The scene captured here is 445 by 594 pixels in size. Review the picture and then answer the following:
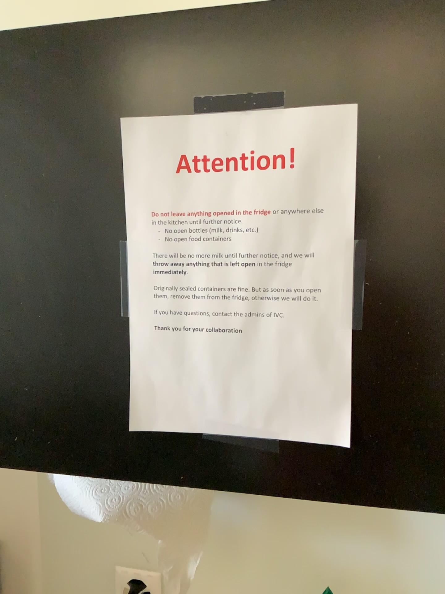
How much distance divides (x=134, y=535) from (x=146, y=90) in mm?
732

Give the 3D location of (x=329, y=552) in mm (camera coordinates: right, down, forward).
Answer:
(179, 435, 824)

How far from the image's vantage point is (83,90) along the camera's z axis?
466mm

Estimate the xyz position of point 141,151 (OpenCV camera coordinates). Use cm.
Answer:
(-7, -13, 46)

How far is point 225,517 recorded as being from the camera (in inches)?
33.6

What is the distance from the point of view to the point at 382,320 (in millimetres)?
430

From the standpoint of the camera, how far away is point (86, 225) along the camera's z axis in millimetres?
481

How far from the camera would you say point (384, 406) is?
44 cm

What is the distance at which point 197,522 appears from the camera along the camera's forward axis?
0.70 meters

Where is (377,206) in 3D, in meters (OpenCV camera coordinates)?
(0.13, -0.07, 0.42)

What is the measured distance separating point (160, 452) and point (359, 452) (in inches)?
7.5

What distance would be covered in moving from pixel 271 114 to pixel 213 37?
3.4 inches

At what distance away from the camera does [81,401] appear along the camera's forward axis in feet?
1.65

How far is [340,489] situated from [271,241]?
24 cm

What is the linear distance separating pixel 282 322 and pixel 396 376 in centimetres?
11

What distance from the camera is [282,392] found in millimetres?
458

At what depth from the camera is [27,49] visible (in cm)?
48

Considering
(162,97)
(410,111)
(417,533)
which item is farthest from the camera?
(417,533)

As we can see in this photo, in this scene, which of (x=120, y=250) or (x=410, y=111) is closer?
(x=410, y=111)

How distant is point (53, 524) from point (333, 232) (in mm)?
820

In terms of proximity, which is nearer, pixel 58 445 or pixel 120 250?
pixel 120 250

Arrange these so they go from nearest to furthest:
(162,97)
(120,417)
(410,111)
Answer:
(410,111)
(162,97)
(120,417)

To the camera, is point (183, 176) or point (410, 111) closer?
point (410, 111)
